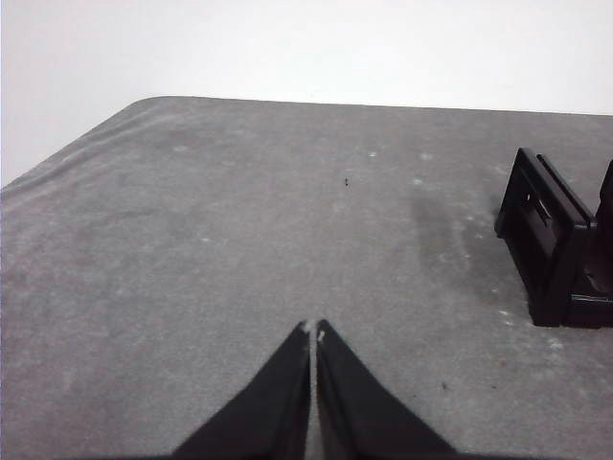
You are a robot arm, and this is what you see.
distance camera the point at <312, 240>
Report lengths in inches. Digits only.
14.6
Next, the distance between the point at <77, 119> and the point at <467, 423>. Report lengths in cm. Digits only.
78.0
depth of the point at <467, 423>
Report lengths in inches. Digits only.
9.1
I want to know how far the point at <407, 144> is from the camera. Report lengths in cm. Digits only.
55.6
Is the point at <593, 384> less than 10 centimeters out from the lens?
No
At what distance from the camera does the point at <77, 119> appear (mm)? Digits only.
759
